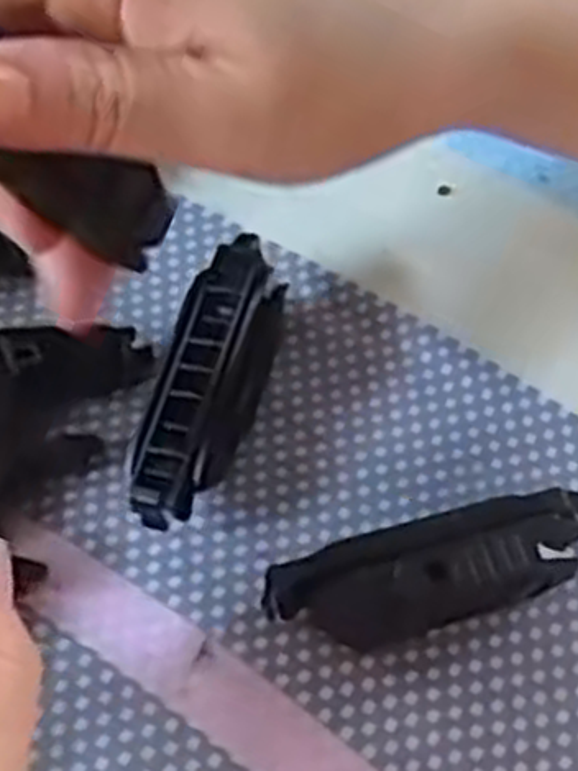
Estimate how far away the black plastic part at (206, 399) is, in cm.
30.7
